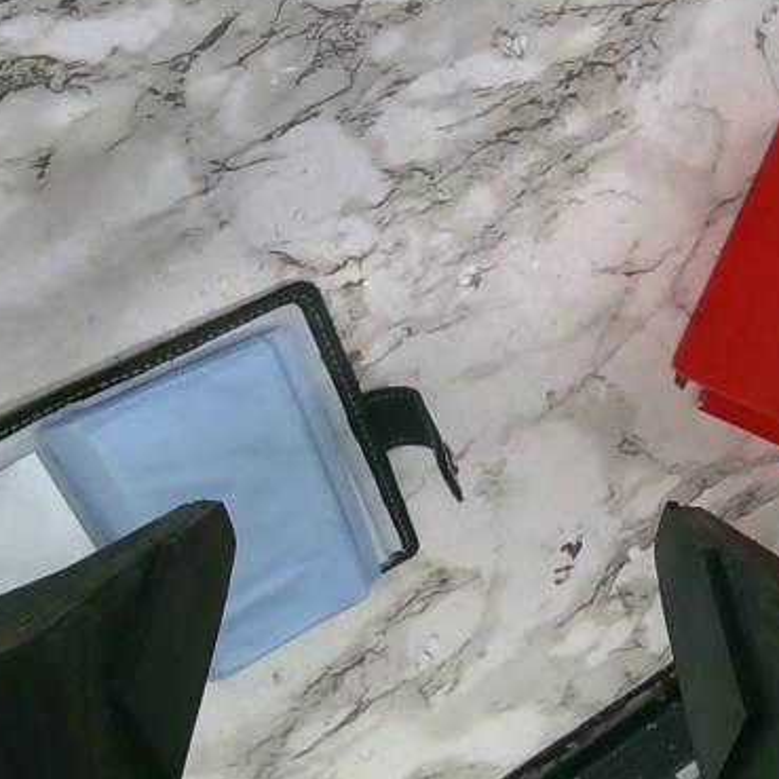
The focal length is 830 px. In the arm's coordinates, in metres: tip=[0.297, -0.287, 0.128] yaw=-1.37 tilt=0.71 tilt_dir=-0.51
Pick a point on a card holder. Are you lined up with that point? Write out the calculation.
Card holder: at (245, 410)
Going straight down, the gripper lands at: (278, 376)
Gap right in the picture ≈ -0.010 m
Gap up in the picture ≈ -0.008 m
Picture right, in the arm's axes = (cos(yaw), sin(yaw)) = (cos(-1.37), sin(-1.37)) = (0.199, -0.980)
Picture up, in the arm's axes = (-sin(yaw), cos(yaw)) = (0.980, 0.199)
Move = gap right × picture right + gap up × picture up = -0.010 × (0.199, -0.980) + (-0.008) × (0.980, 0.199) = (-0.010, 0.008) m
New position = tip + move = (0.297, -0.287) + (-0.010, 0.008) = (0.287, -0.279) m
Length of the move = √((-0.010)² + 0.008²) = 0.013 m
Lined up (within 0.02 m)? 0.013 < 0.02, so yes
